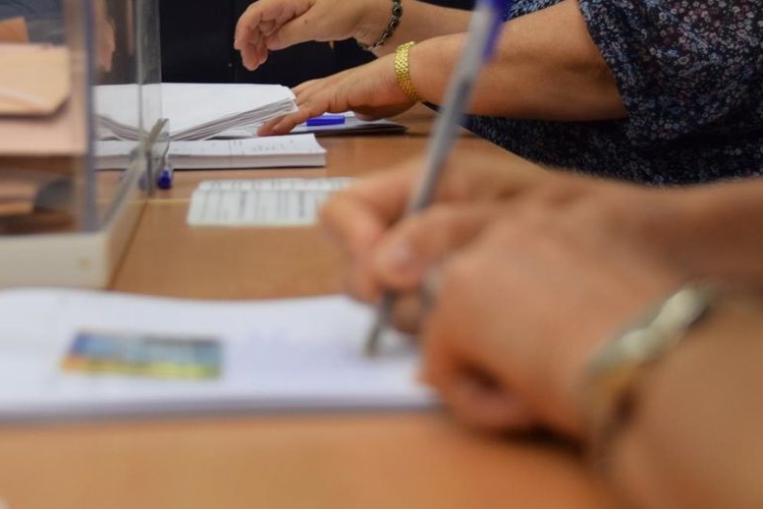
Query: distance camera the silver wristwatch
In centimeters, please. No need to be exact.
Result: Somewhere near 50 cm.
